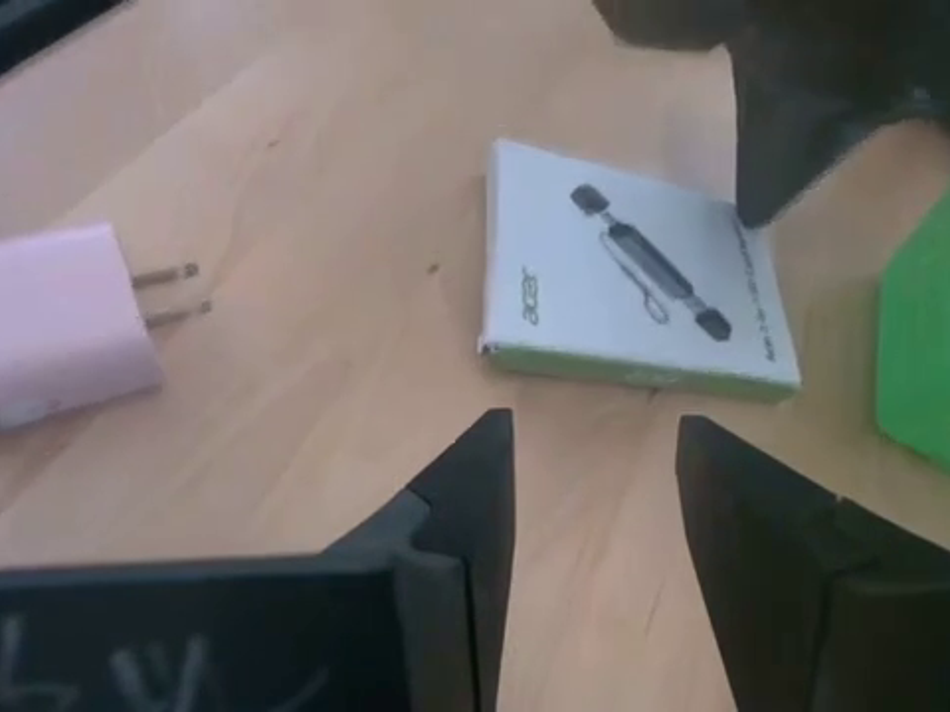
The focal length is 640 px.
Q: To slide the pink charger away from the centre of the photo, which side of it should I push, left or right?
A: right
Q: In a selfie-style mirrored version of this photo, is the pink charger on the left side?
A: no
Q: Scanning the photo from its left edge to its right, does the centre come before or after the box at pixel (640, 297)?
A: before
